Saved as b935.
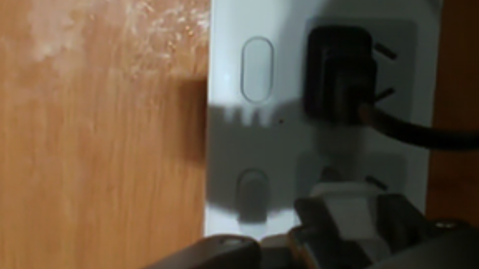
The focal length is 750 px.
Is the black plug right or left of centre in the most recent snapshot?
Right
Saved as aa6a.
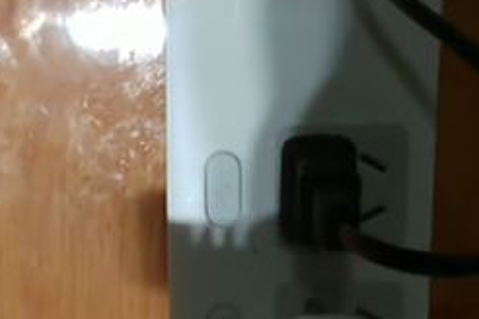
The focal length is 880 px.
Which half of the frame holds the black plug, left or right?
Right
